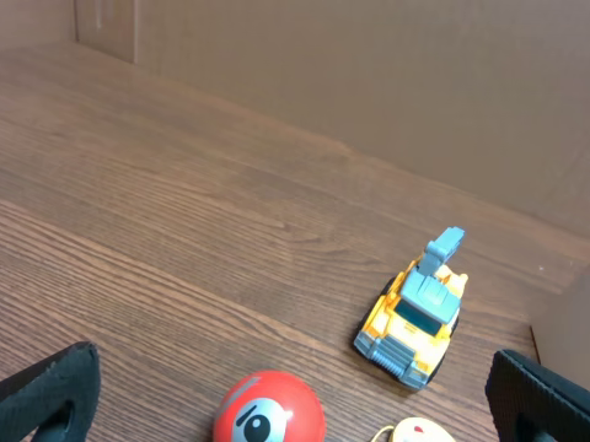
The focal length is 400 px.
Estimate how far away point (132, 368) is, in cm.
24.7
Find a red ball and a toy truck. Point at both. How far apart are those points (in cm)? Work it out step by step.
Red ball: pixel (272, 409), depth ≈ 19.2 cm
Toy truck: pixel (402, 339), depth ≈ 27.0 cm
Gap across the image ≈ 8.4 cm
Depth gap = 27.0 - 19.2 = 7.8 cm
Straight-line distance = sqrt(gap across the image^2 + depth gap^2) = sqrt(8.4^2 + 7.8^2) = 11.5 cm
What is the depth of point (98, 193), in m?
0.370
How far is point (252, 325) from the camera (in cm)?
29.8
